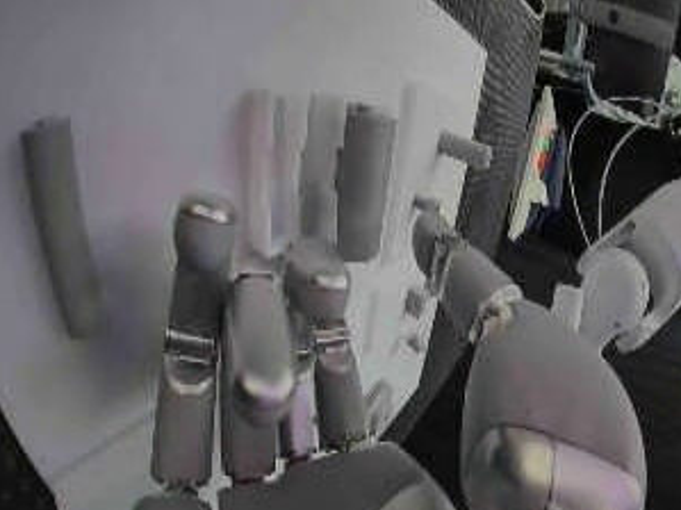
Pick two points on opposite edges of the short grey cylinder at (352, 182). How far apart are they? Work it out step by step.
Real size ≈ 2.4 cm
Edges: (335, 180), (385, 186)
Apparent size = √((385 − 335)² + (186 − 180)²) = 50 px
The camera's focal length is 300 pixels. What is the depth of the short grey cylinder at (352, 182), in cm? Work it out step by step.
Depth = focal length × real size ÷ apparent size = 300 × 2.4 ÷ 50 = 14.4 cm
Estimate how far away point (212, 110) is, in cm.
9.6
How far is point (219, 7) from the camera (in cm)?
8.4
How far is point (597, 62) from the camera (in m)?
0.842
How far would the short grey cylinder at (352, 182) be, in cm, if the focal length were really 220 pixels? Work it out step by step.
Depth = focal length × real size ÷ apparent size = 220 × 2.4 ÷ 50 = 10.6 cm
